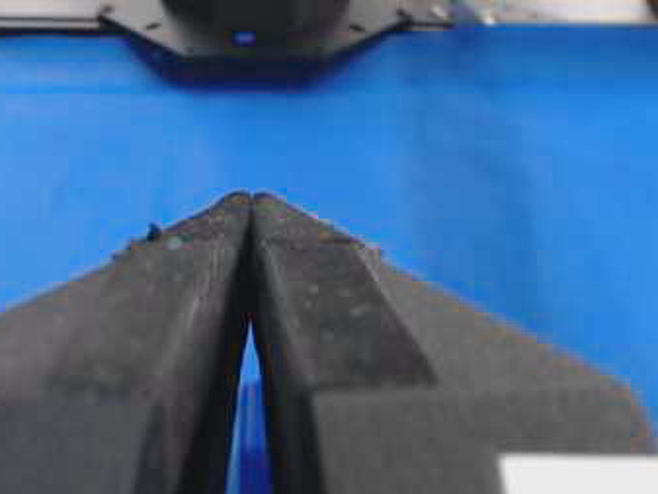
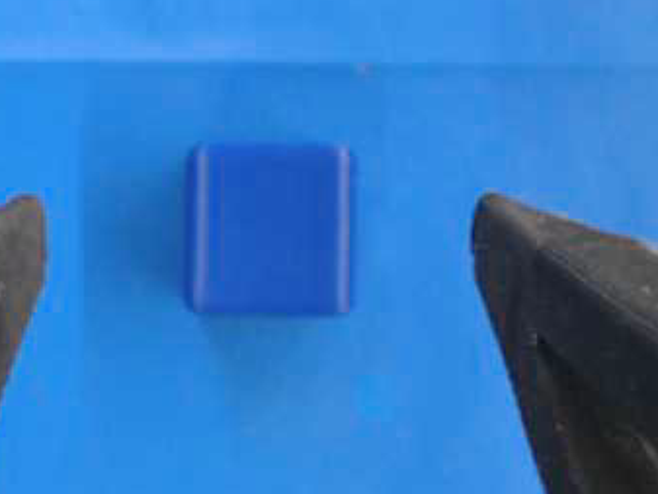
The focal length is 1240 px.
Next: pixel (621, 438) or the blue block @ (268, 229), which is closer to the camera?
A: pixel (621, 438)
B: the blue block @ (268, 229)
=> A
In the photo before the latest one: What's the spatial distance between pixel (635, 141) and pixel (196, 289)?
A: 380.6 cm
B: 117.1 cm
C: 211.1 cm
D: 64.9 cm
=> D
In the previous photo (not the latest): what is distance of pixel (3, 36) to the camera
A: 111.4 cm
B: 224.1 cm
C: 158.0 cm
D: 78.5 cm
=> D
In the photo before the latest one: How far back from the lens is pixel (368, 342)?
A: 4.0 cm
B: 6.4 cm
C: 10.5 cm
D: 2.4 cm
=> C
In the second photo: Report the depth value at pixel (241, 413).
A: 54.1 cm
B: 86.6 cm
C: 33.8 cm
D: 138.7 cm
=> C
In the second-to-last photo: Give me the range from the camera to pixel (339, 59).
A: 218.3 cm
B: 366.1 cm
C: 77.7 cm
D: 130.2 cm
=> C
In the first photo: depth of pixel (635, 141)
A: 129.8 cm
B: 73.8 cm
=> B
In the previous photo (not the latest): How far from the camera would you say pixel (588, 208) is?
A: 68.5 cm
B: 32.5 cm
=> A
